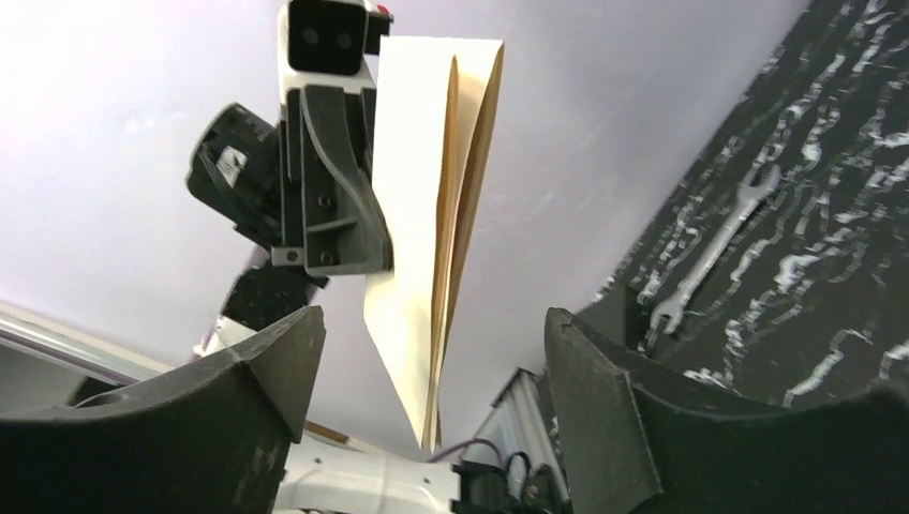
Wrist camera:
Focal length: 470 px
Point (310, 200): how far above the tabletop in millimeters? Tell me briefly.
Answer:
Its height is 406 millimetres.
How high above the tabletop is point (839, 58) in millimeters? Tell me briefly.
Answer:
Its height is 0 millimetres.
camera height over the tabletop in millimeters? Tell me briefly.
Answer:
It's 382 millimetres up.
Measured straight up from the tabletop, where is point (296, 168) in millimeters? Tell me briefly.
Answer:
Its height is 421 millimetres.
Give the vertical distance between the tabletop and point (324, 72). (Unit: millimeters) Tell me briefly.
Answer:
It's 435 millimetres up.
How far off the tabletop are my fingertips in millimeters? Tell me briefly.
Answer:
The tips are 347 millimetres up.
